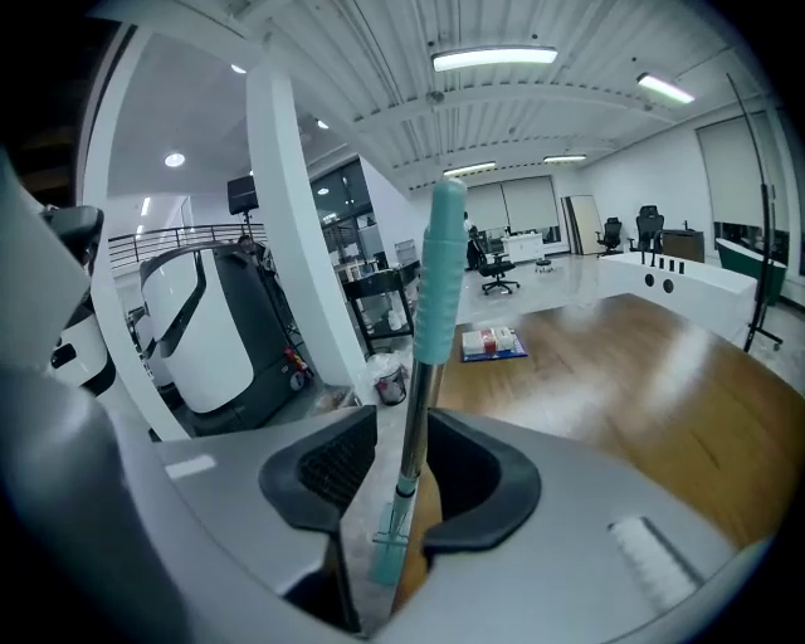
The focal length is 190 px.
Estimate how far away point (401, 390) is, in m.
1.26
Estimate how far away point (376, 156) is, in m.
2.56
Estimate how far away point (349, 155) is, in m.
5.08
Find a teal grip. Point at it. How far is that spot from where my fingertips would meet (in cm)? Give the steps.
Where the fingertips would meet: pixel (393, 402), depth ≈ 10.7 cm
Teal grip: pixel (434, 336), depth ≈ 10.4 cm
Forward = object depth − fingertip depth = 10.4 − 10.7 = -0.3 cm
Right of the fingertips ≈ 2.4 cm
Down from the fingertips ≈ -4.0 cm
Total distance = √(forward² + right² + down²) = √((-0.3)² + 2.4² + (-4.0)²) = 4.7 cm
